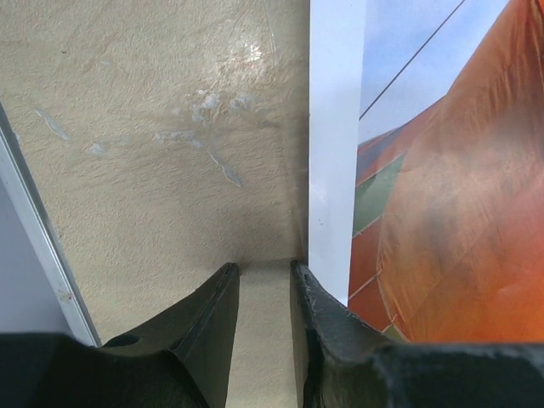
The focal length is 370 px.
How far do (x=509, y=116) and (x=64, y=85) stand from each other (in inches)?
5.86

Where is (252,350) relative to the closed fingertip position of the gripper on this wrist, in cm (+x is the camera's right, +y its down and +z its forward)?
(-0.7, 4.2, 2.2)

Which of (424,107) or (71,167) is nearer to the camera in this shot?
(424,107)

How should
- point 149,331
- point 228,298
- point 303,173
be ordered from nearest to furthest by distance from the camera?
1. point 149,331
2. point 228,298
3. point 303,173

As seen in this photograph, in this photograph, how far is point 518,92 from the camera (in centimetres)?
11.3

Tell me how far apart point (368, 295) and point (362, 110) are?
74 mm

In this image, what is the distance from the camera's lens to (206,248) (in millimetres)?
149

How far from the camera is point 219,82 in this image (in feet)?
0.398

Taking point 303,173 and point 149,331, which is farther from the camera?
point 303,173

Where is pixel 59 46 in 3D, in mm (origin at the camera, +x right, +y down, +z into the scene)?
(-69, -51, 120)

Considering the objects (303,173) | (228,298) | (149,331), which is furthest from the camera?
(303,173)

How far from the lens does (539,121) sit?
11.6cm

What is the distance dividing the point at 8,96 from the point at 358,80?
119 millimetres

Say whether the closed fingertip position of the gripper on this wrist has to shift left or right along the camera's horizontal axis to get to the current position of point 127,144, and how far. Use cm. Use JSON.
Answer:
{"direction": "left", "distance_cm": 4.9}

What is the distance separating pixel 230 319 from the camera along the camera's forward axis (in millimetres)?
115

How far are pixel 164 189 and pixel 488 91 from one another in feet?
0.382

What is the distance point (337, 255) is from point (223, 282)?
1.89 inches

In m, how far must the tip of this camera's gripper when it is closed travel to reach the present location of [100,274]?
0.071

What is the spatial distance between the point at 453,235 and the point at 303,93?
0.076 metres

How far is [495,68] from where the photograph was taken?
4.37 inches

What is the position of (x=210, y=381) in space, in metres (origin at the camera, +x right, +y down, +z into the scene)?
(-0.014, 0.040, 0.082)

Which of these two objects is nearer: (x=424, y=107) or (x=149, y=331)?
(x=149, y=331)

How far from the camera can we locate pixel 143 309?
6.46 inches

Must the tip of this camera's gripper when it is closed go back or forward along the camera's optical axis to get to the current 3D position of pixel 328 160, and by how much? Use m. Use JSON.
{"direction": "back", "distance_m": 0.021}

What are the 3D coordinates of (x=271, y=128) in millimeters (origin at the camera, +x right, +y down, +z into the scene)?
(0, -26, 126)

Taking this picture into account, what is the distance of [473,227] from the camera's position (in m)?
0.132

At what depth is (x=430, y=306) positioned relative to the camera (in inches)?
5.78
